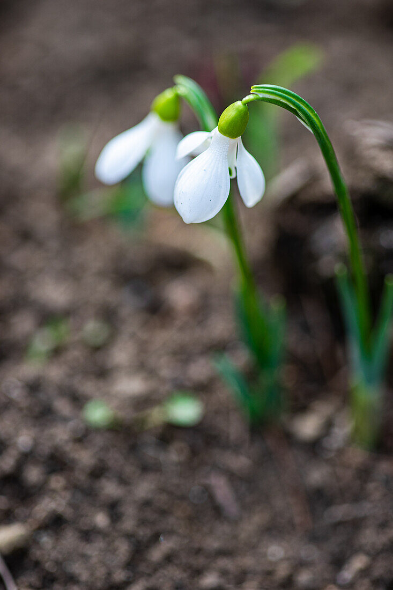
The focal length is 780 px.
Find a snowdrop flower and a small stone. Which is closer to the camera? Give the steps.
Snowdrop flower: at (217, 169), depth ≈ 16.2 cm
Small stone: at (312, 421), depth ≈ 22.5 cm
Compare the depths: 16.2 < 22.5
Closer to the camera: snowdrop flower
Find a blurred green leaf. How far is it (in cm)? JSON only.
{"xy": [269, 116], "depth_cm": 27.7}
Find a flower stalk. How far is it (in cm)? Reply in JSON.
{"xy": [247, 293], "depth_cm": 19.7}
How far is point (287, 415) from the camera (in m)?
0.227
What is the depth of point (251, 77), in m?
0.295
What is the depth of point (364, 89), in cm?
32.9
